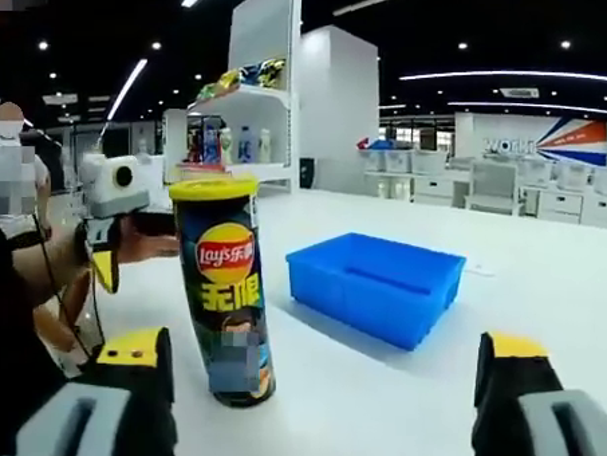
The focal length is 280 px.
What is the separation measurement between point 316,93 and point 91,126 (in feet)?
18.286

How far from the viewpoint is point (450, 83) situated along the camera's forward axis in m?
4.812

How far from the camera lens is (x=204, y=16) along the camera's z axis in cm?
268.0

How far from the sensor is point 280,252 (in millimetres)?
646

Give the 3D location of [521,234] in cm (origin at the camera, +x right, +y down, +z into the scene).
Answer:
(64.7, 3.8, 65.8)

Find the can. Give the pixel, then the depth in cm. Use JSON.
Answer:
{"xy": [225, 290], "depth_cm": 19.2}

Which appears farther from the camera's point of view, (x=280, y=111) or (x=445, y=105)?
(x=445, y=105)

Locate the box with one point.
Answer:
[378, 285]

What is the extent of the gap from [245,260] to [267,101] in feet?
4.287

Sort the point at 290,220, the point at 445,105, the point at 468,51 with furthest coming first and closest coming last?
the point at 445,105, the point at 468,51, the point at 290,220

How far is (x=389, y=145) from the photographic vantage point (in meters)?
2.739

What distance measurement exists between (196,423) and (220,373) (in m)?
0.067

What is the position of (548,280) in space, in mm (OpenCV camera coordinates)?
(468, 121, 386)

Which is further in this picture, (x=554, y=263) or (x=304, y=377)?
(x=554, y=263)

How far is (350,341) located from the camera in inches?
13.22

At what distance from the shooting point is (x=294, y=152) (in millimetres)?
1422

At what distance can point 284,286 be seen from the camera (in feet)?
1.605

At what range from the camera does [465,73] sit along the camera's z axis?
392.5 cm

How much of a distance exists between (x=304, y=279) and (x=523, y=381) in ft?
1.168
